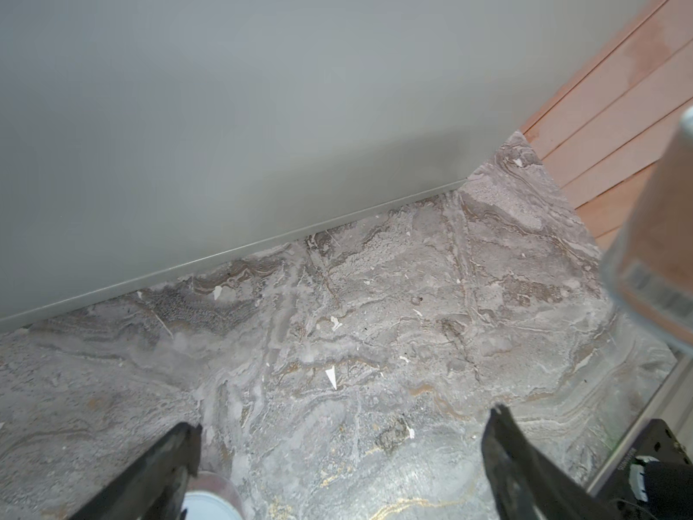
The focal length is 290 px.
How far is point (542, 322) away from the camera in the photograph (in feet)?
1.33

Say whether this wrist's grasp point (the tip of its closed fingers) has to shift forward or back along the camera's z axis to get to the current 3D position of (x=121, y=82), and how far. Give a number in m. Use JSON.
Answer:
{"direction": "forward", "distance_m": 0.019}

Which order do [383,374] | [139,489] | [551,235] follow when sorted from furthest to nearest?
[551,235]
[383,374]
[139,489]

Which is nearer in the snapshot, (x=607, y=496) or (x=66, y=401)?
(x=66, y=401)

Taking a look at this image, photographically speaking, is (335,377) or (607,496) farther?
(607,496)

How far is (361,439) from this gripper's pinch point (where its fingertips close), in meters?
0.20

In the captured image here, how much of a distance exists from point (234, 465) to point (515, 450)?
223mm

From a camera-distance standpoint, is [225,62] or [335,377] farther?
[335,377]

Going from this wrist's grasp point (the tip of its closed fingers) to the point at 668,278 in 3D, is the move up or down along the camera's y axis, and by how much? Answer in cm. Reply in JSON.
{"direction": "up", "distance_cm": 4.7}

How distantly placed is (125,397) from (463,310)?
1.147 feet

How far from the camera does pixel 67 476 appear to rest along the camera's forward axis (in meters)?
0.19

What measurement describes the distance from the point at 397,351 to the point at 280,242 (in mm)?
165

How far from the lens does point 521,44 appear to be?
21.8 centimetres

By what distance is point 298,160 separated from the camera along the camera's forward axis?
0.675ft

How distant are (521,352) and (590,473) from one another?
0.458ft

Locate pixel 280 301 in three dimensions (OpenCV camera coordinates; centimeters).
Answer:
(-6.6, 3.9, 28.7)

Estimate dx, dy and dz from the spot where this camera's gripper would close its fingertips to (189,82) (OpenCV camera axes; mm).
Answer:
(-63, -124, 31)

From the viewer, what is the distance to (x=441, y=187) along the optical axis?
16.39 inches

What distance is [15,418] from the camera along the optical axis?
0.19m

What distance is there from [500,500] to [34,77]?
0.20m

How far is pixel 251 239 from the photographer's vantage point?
272 millimetres

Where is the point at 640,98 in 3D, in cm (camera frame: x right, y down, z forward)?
(49.2, -25.2, 51.2)

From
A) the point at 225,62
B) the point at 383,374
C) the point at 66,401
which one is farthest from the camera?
the point at 383,374

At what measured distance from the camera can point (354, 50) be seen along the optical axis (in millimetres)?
152

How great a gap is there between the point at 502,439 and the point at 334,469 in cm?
21.0

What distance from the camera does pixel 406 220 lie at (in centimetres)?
39.0

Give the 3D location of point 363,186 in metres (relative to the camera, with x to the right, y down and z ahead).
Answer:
(0.016, -0.067, 0.290)
